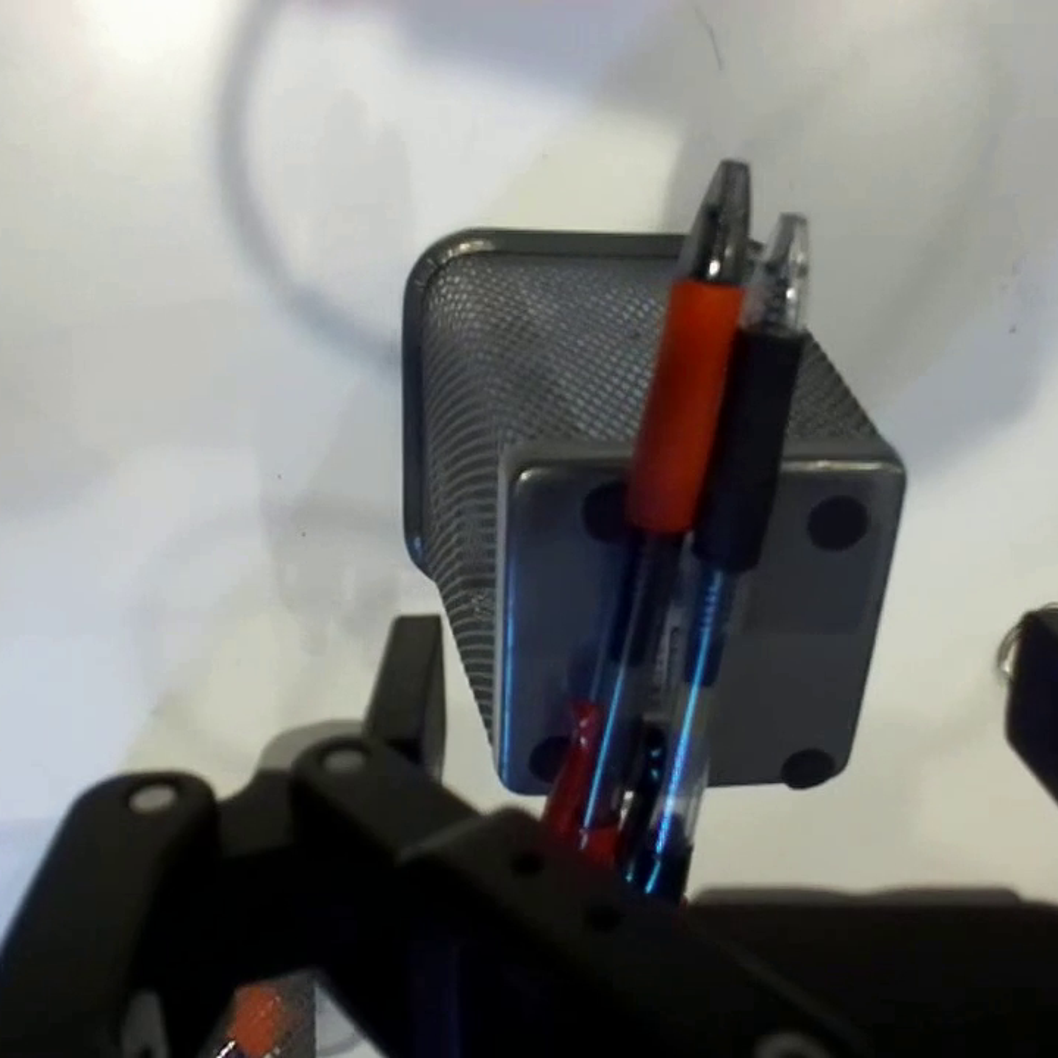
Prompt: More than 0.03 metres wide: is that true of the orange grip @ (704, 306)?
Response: nope

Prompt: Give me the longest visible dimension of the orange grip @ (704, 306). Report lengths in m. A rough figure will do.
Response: 0.04 metres

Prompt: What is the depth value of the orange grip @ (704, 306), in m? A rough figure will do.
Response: 0.15 metres

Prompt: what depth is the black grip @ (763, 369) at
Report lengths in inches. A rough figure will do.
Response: 6 inches

